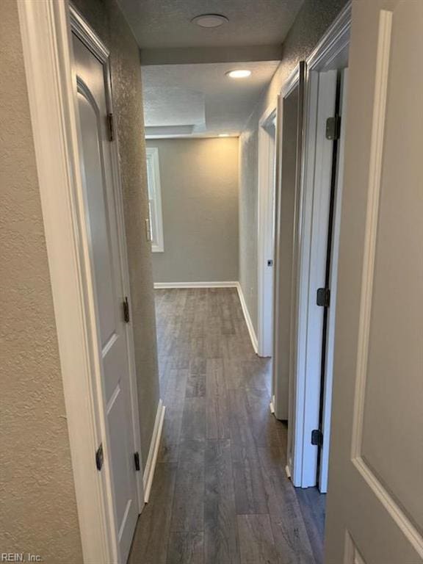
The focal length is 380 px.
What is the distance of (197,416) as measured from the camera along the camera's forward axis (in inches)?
109

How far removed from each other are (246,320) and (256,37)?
3215 millimetres

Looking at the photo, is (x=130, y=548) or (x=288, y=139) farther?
(x=288, y=139)

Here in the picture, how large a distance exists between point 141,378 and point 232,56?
1.95 meters

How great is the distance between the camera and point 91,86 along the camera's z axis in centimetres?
132

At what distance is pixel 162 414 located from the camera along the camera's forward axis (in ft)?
9.02

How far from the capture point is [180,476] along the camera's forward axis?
2.19 meters

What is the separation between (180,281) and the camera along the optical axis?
6465mm

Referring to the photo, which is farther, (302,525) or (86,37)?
(302,525)

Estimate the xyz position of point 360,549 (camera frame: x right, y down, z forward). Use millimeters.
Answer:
(332, 595, 837)

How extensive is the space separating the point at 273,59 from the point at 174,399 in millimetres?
2486

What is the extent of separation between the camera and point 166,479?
7.13 ft

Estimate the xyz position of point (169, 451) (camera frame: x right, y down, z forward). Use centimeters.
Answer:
(-27, 108, 241)

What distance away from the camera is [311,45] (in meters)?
1.63

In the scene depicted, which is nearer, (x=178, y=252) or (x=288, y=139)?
(x=288, y=139)

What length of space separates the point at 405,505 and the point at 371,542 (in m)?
0.17

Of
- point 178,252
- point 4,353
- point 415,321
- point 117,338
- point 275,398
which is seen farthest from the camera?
point 178,252

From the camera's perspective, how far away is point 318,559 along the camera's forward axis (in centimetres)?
168

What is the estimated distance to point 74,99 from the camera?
760mm

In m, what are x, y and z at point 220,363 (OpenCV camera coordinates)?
(0.09, 0.79, 3.61)

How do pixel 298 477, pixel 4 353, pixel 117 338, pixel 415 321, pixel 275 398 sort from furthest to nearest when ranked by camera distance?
pixel 275 398, pixel 298 477, pixel 117 338, pixel 4 353, pixel 415 321

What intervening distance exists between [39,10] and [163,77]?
6.60 ft

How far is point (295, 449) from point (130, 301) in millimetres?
1196
